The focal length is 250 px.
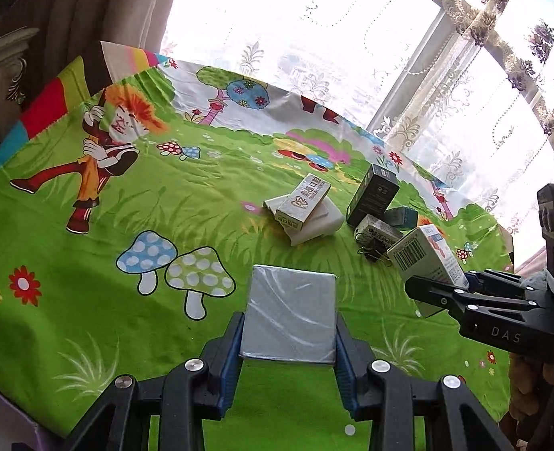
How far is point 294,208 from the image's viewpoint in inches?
9.80

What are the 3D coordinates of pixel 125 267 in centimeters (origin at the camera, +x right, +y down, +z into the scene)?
(-12.2, 3.0, 16.9)

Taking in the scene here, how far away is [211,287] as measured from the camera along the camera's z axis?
18.9cm

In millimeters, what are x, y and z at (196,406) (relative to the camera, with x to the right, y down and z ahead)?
(-26, 56, 59)

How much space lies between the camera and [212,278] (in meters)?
0.195

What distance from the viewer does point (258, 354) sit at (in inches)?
3.48

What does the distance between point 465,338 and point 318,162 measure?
15.50 inches

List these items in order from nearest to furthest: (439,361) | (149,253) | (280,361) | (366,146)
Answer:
(280,361) < (149,253) < (439,361) < (366,146)

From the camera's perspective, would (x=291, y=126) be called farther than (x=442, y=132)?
No

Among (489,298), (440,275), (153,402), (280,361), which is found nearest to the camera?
(153,402)

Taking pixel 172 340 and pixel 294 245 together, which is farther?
pixel 294 245

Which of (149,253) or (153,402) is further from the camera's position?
(149,253)

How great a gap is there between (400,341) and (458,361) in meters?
0.121

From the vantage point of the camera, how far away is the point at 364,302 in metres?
0.240

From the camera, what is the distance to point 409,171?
575mm

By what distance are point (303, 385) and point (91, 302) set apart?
0.172m

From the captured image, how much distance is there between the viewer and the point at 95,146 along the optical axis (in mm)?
241

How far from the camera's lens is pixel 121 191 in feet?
0.738

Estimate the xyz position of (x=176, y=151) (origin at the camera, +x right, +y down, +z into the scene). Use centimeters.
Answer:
(-13.7, -10.4, 30.8)

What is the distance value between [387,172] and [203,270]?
252mm

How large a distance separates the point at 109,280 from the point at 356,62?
25.65 inches

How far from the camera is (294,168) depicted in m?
0.386

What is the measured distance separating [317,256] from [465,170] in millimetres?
653
